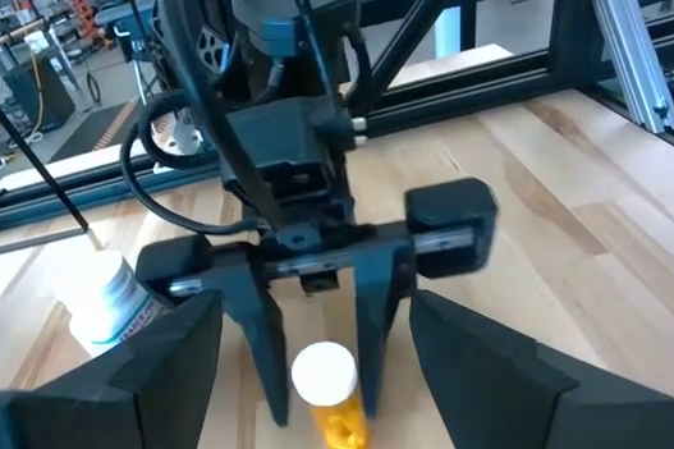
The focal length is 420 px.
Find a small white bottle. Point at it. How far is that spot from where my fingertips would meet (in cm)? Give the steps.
Where the fingertips would meet: pixel (318, 306), depth ≈ 11.0 cm
Small white bottle: pixel (113, 307), depth ≈ 22.5 cm
Forward = object depth - fingertip depth = 22.5 - 11.0 = 11.5 cm
Right of the fingertips ≈ -10.1 cm
Down from the fingertips ≈ 2.1 cm
Straight-line distance = sqrt(forward^2 + right^2 + down^2) = sqrt(11.5^2 + (-10.1)^2 + 2.1^2) = 15.4 cm
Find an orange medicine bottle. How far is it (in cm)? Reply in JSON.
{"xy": [322, 370], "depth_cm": 16.9}
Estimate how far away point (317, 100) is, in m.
0.18
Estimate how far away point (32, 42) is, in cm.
394.6
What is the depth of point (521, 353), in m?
0.07
